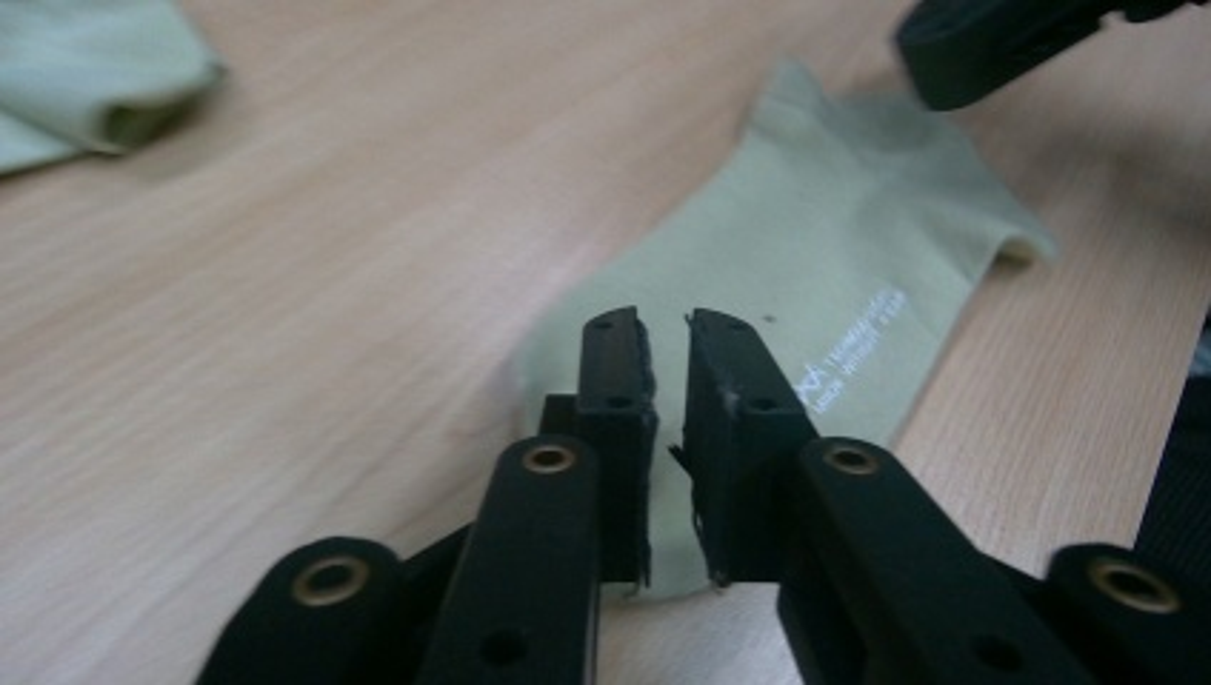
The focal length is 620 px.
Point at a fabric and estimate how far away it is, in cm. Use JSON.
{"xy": [838, 238], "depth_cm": 17.2}
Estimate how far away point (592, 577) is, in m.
0.06
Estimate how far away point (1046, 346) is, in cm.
16.7
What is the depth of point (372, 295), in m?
0.14
